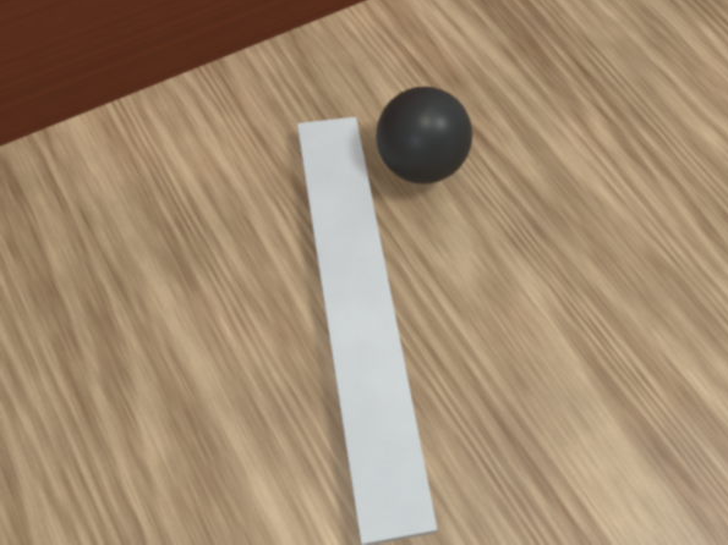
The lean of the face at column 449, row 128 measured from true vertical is 53 degrees.
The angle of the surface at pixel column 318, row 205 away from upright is 90 degrees.
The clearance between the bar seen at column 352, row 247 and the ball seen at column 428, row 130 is 0.008m.
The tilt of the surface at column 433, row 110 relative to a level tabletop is 9 degrees.
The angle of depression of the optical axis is 64 degrees.
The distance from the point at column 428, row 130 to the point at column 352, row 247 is 0.059m.
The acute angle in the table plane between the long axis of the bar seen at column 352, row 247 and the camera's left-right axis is 81 degrees.
